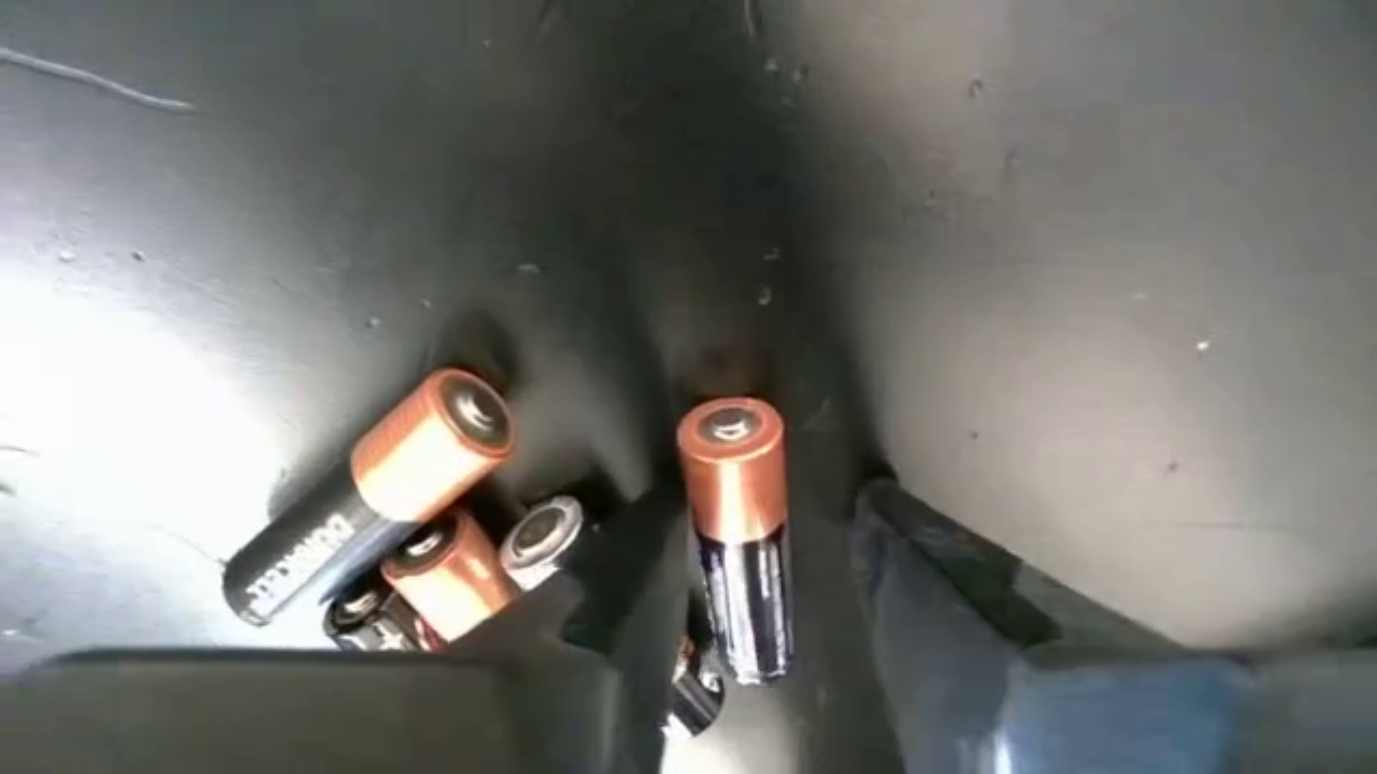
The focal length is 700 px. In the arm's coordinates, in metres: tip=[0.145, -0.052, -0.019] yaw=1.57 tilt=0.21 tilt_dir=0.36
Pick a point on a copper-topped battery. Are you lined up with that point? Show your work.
Copper-topped battery: at (442, 570)
Where the gripper would land: (763, 512)
Error right in the picture ≈ -0.046 m
Error up in the picture ≈ 0.003 m
Picture right, in the arm's axes = (cos(yaw), sin(yaw)) = (cos(1.57), sin(1.57)) = (0.001, 1.000)
Picture up, in the arm's axes = (-sin(yaw), cos(yaw)) = (-1.000, 0.001)
Move = error right × picture right + error up × picture up = -0.046 × (0.001, 1.000) + 0.003 × (-1.000, 0.001) = (-0.003, -0.046) m
Goal = tip + move = (0.145, -0.052) + (-0.003, -0.046) = (0.142, -0.098) m
Length of the move = √((-0.003)² + (-0.046)²) = 0.046 m
Lined up (within 0.02 m)? 0.046 ≥ 0.02, so no
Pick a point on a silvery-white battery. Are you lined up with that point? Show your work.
Silvery-white battery: at (538, 547)
Where the gripper would land: (763, 512)
Error right in the picture ≈ -0.033 m
Error up in the picture ≈ 0.005 m (as if seen from straight overhead; perspective puts the point's pixel below the landing spot)
Picture right, in the arm's axes = (cos(yaw), sin(yaw)) = (cos(1.57), sin(1.57)) = (0.001, 1.000)
Picture up, in the arm's axes = (-sin(yaw), cos(yaw)) = (-1.000, 0.001)
Move = error right × picture right + error up × picture up = -0.033 × (0.001, 1.000) + 0.005 × (-1.000, 0.001) = (-0.005, -0.033) m
Goal = tip + move = (0.145, -0.052) + (-0.005, -0.033) = (0.140, -0.085) m
Length of the move = √((-0.005)² + (-0.033)²) = 0.033 m
Lined up (within 0.02 m)? 0.033 ≥ 0.02, so no
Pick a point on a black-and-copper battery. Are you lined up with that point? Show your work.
Black-and-copper battery: at (442, 437)
Where the gripper would land: (763, 512)
Error right in the picture ≈ -0.042 m
Error up in the picture ≈ 0.024 m
Picture right, in the arm's axes = (cos(yaw), sin(yaw)) = (cos(1.57), sin(1.57)) = (0.001, 1.000)
Picture up, in the arm's axes = (-sin(yaw), cos(yaw)) = (-1.000, 0.001)
Move = error right × picture right + error up × picture up = -0.042 × (0.001, 1.000) + 0.024 × (-1.000, 0.001) = (-0.024, -0.042) m
Goal = tip + move = (0.145, -0.052) + (-0.024, -0.042) = (0.121, -0.094) m
Length of the move = √((-0.024)² + (-0.042)²) = 0.048 m
Lined up (within 0.02 m)? 0.048 ≥ 0.02, so no
